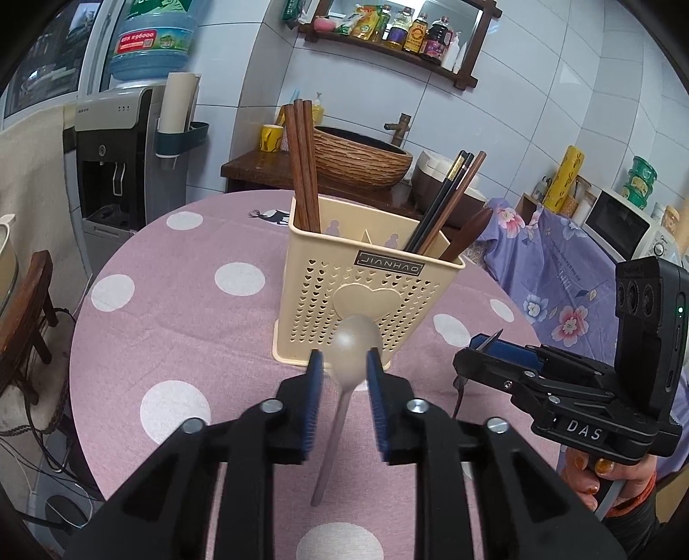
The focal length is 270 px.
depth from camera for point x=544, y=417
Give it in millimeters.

~88mm

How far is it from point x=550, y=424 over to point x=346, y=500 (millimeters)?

~171mm

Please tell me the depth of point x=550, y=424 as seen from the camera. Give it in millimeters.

~83mm

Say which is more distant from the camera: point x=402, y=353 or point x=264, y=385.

point x=402, y=353

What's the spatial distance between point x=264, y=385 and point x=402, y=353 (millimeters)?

~172mm

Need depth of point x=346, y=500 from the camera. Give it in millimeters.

~169mm

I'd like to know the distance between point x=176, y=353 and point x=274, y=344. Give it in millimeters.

~108mm

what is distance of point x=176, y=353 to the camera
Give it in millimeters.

~226mm

